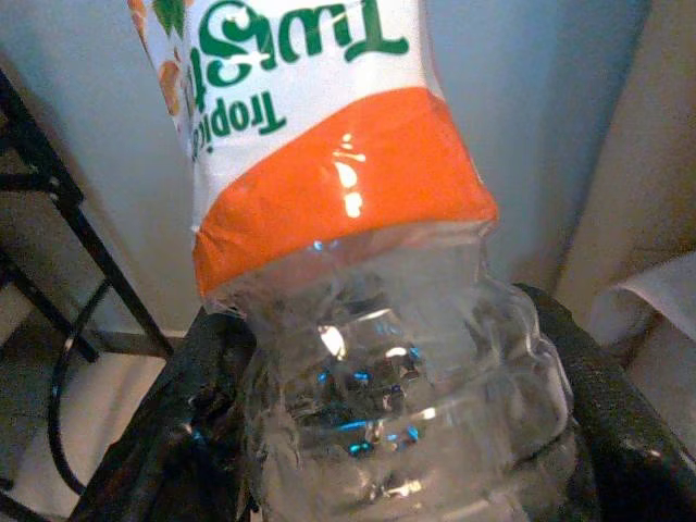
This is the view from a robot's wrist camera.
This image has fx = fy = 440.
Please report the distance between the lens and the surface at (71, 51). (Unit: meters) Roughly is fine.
Roughly 0.56 meters.

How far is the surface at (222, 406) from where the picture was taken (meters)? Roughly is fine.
It's roughly 0.06 meters from the lens.

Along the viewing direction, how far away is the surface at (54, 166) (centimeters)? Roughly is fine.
Roughly 64 centimeters from the viewpoint.

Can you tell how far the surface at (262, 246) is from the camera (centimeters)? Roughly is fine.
Roughly 6 centimeters.

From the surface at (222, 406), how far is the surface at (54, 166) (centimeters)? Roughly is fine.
About 73 centimeters, straight-line.

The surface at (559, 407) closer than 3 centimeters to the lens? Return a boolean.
false

